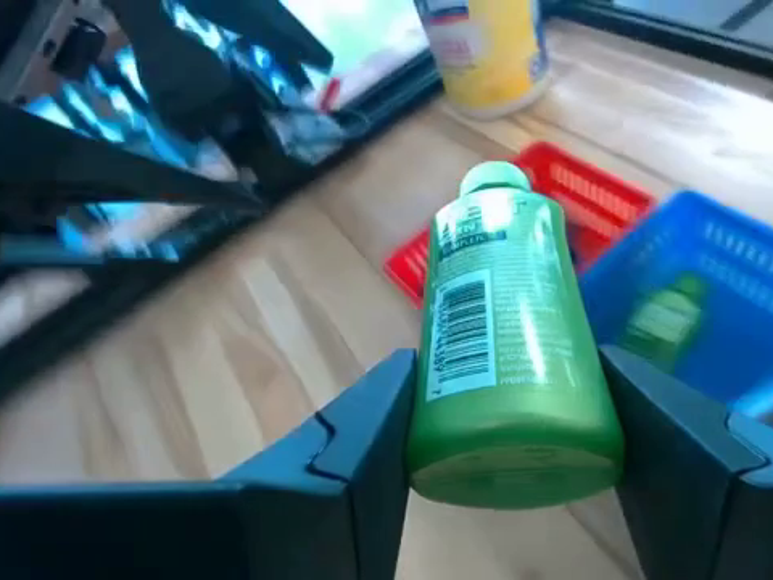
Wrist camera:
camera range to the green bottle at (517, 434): 7.8 centimetres.
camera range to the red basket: 36.3 centimetres.
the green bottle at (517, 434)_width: 3.2 centimetres.
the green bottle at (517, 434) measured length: 6.8 centimetres.
